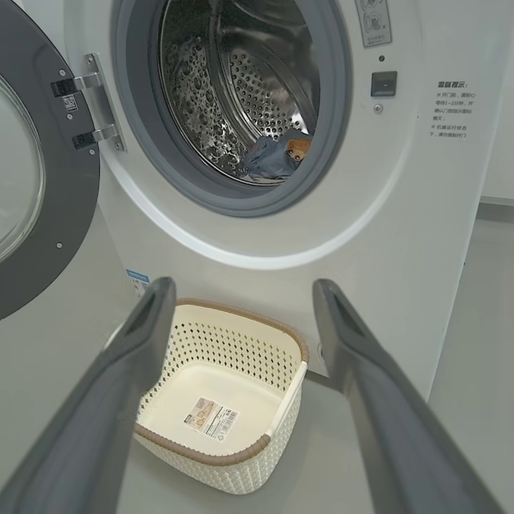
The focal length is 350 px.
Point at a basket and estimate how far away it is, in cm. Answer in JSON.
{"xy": [220, 405], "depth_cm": 57.0}
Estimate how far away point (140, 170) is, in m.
0.533
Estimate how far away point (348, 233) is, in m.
0.397
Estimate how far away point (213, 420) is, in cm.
54.9
